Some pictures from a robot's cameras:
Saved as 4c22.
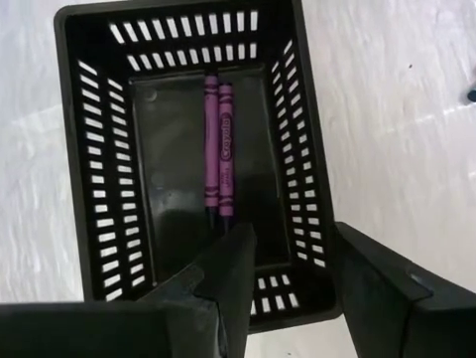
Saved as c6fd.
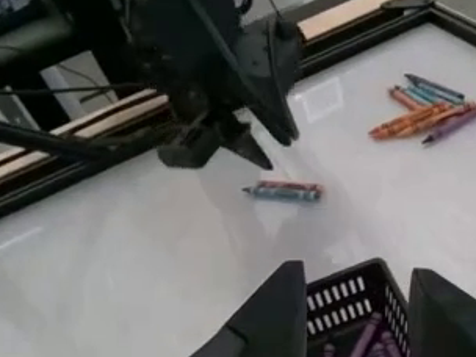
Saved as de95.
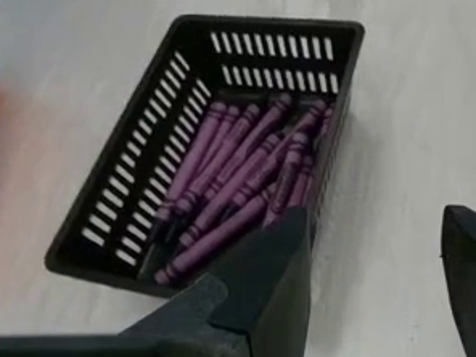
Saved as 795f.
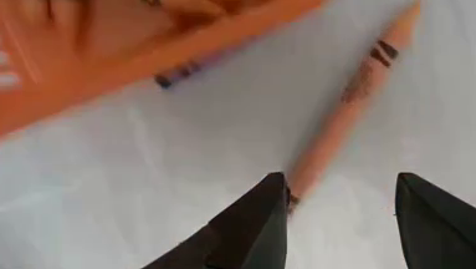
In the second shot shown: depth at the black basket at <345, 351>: 38.0 cm
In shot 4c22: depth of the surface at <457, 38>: 20.8 cm
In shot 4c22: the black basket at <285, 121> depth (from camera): 18.4 cm
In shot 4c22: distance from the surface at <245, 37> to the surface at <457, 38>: 15.1 cm
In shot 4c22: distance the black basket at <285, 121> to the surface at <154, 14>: 8.5 cm
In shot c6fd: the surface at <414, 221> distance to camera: 45.8 cm
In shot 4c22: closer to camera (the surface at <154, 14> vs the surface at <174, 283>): the surface at <174, 283>
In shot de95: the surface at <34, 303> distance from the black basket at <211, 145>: 12.4 cm
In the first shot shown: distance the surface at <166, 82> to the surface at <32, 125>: 8.3 cm
